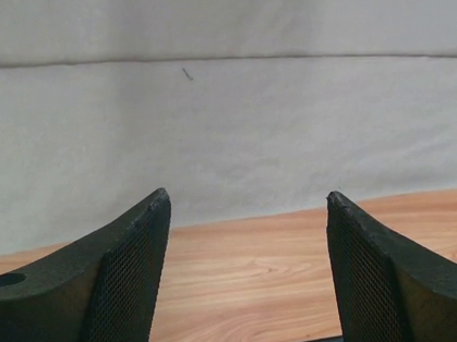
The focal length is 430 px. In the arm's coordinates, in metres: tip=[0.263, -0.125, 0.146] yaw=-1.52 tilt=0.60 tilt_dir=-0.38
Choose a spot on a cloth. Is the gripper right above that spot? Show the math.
Cloth: at (45, 148)
Where the gripper would land: (191, 111)
Error right in the image ≈ -0.088 m
Error up in the image ≈ -0.018 m
Image right, in the arm's axes = (cos(yaw), sin(yaw)) = (cos(-1.52), sin(-1.52)) = (0.051, -0.999)
Image up, in the arm's axes = (-sin(yaw), cos(yaw)) = (0.999, 0.051)
Move = error right × image right + error up × image up = -0.088 × (0.051, -0.999) + (-0.018) × (0.999, 0.051) = (-0.022, 0.087) m
Target = tip + move = (0.263, -0.125) + (-0.022, 0.087) = (0.241, -0.038) m
Length of the move = √((-0.022)² + 0.087²) = 0.090 m
Lined up (within 0.02 m)? 0.090 ≥ 0.02, so no
